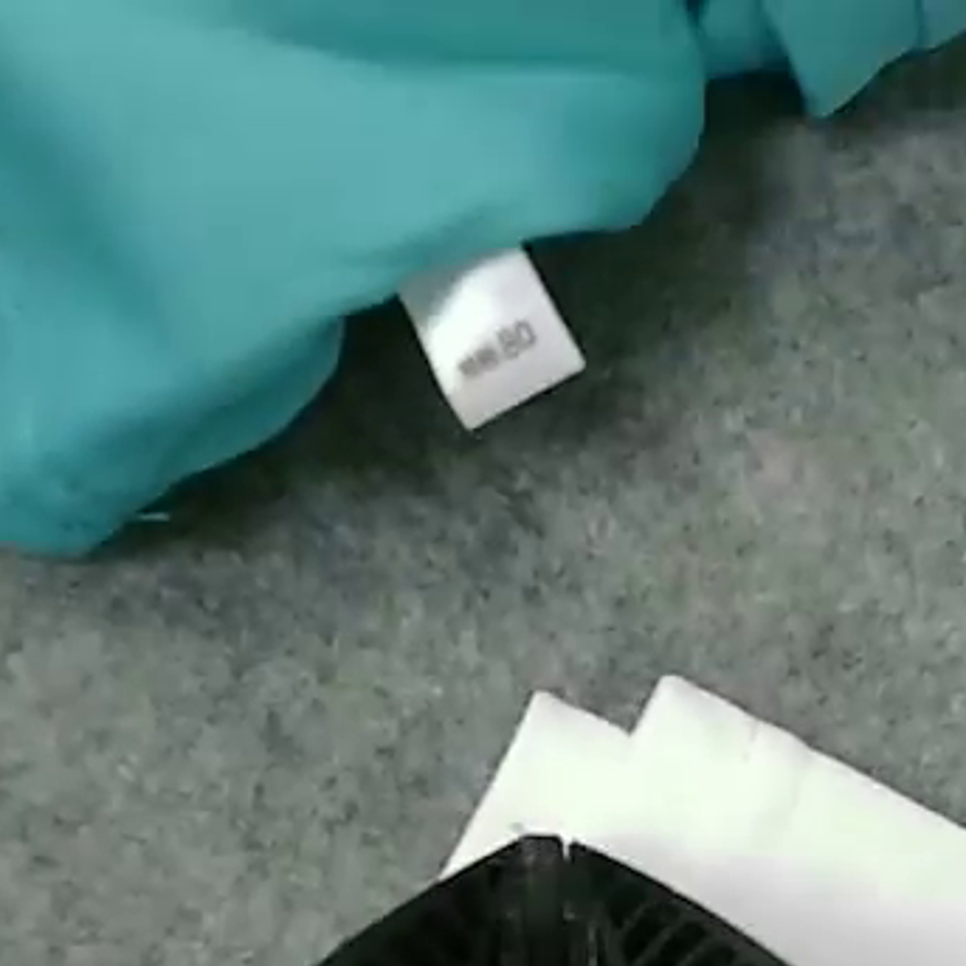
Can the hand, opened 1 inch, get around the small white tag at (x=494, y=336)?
yes

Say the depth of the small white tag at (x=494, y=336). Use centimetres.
12.6

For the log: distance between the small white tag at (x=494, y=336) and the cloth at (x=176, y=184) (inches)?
1.2

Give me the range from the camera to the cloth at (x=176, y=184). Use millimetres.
118

